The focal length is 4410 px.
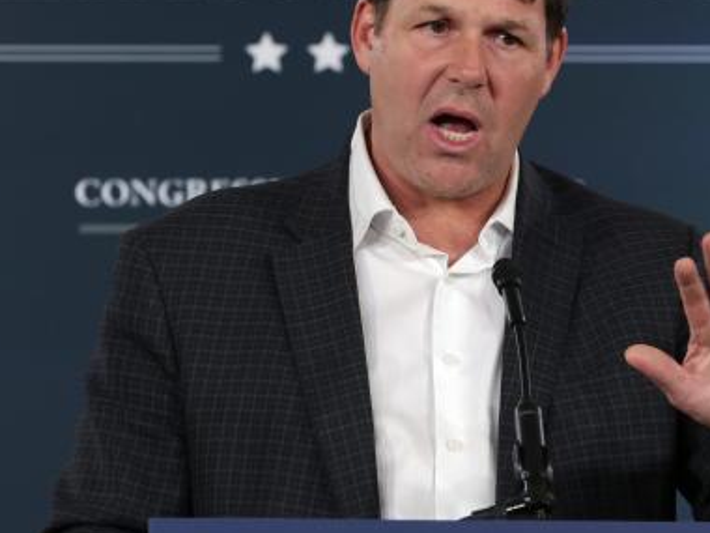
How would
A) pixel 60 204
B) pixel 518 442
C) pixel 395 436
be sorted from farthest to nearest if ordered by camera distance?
pixel 60 204 > pixel 395 436 > pixel 518 442

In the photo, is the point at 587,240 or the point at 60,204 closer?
the point at 587,240

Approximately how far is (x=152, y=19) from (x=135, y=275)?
3692 mm

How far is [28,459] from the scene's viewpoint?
28.2 ft

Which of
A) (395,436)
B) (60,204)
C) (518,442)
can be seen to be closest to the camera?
(518,442)

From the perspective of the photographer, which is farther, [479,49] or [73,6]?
[73,6]

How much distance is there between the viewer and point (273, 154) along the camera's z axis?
8.72 metres

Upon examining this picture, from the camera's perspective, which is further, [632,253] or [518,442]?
[632,253]

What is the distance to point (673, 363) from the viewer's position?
14.0 ft

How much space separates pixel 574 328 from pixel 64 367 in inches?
142

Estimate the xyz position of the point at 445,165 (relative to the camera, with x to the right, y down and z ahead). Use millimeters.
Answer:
(107, -119, 5192)

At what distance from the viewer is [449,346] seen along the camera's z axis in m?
5.05

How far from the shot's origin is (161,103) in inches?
344

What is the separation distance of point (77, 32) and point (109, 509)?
4.01 meters

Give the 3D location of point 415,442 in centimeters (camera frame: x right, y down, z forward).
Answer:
(7, 20, 495)

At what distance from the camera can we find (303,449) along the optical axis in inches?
191

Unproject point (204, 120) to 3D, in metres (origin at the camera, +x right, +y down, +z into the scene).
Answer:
(-0.30, -0.29, 8.72)

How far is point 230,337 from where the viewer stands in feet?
16.4

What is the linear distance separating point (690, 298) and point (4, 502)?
14.5 ft

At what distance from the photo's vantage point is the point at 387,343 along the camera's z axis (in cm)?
508

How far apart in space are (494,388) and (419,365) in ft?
0.31

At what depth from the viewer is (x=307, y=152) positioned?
28.6ft

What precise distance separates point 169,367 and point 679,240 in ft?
2.40
